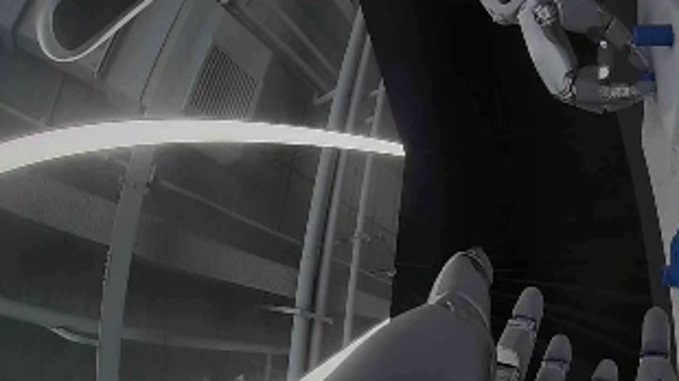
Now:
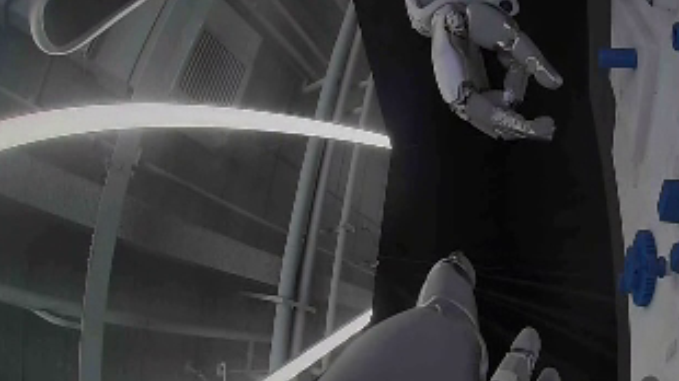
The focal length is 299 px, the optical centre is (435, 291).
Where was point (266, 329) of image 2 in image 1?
[283, 341]
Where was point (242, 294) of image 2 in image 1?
[259, 307]
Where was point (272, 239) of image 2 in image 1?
[288, 252]
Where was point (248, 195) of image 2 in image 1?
[263, 209]
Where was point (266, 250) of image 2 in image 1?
[282, 263]
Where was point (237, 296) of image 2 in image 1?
[254, 309]
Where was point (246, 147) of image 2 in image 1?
[259, 161]
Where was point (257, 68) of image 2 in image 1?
[268, 83]
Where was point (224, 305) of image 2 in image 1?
[241, 319]
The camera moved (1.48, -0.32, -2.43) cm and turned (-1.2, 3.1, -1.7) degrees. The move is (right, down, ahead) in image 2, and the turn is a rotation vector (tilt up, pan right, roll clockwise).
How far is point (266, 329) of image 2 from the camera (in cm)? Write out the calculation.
Same point in image 1: (283, 341)
Lens distortion: too large to triangulate
Depth ≈ 241.8 cm
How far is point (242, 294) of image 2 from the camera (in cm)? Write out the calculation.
Same point in image 1: (259, 307)
Lens distortion: too large to triangulate
Depth ≈ 221.1 cm
